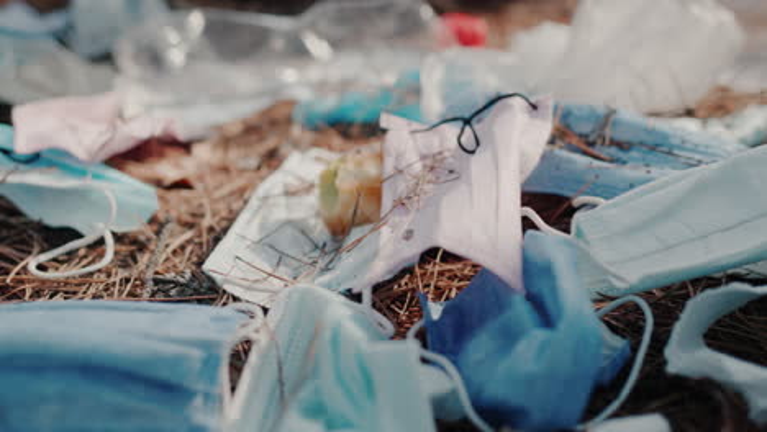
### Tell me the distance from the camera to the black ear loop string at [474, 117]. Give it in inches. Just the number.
17.7

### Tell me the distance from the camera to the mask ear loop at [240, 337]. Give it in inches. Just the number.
13.7

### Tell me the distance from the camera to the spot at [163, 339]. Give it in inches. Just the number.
13.4

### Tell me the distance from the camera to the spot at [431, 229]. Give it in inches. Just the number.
15.3

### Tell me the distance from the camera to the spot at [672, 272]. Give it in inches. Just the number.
14.4

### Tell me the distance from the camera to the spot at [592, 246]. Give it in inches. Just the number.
15.1

